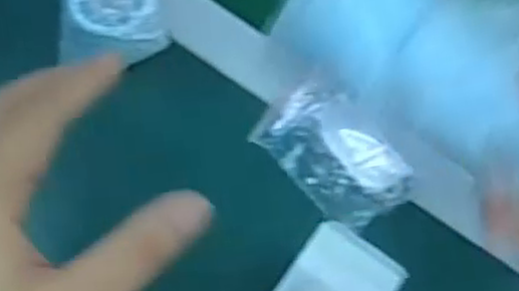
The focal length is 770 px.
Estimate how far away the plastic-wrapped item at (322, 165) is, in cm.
56.0
